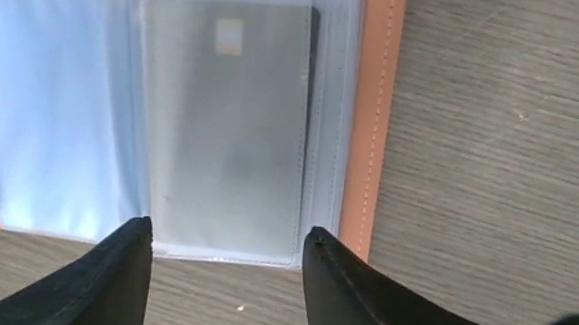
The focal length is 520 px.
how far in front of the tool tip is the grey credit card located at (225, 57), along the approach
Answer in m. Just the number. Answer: 0.052
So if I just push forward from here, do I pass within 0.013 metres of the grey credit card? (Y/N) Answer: N
